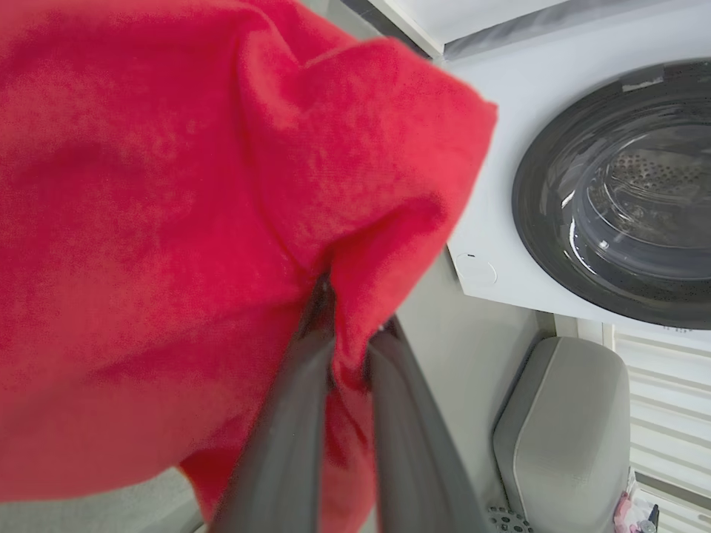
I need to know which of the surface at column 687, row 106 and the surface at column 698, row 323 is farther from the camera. the surface at column 698, row 323
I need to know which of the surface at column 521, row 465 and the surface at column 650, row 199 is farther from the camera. the surface at column 521, row 465
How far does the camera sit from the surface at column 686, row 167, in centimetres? ~53.4 centimetres
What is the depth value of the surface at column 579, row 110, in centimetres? ~55.2 centimetres
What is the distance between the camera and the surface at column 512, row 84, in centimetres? ~60.7 centimetres
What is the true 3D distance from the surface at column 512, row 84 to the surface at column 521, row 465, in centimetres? ~104.2 centimetres
